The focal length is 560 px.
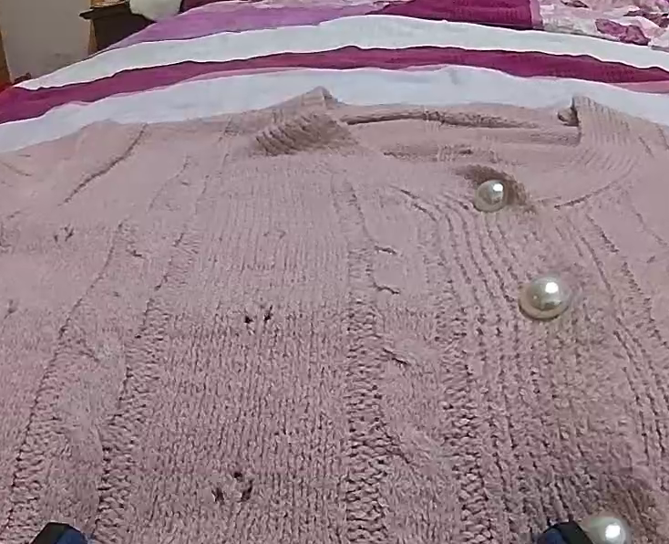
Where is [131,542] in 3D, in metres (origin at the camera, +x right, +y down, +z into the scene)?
(-0.040, 0.052, 0.096)

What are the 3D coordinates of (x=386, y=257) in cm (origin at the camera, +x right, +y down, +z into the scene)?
(1.5, -0.4, 16.3)

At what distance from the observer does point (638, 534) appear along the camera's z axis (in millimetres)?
91

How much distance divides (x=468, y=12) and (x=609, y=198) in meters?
0.675

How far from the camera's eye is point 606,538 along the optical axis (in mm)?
90

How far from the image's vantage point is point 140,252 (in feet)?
0.566

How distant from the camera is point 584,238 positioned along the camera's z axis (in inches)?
6.85

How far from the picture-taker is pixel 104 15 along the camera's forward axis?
1.625 meters

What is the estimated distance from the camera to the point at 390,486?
10.4 cm

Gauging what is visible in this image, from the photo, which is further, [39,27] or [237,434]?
[39,27]

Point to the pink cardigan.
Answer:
(313, 398)

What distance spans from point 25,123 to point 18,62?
6.955 feet

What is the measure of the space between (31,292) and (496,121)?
0.251m

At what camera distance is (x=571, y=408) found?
0.374 feet

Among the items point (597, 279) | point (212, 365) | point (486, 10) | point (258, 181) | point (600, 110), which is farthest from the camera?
point (486, 10)

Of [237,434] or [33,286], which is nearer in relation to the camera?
[237,434]

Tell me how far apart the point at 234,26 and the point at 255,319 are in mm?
926

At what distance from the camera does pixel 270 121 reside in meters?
0.306
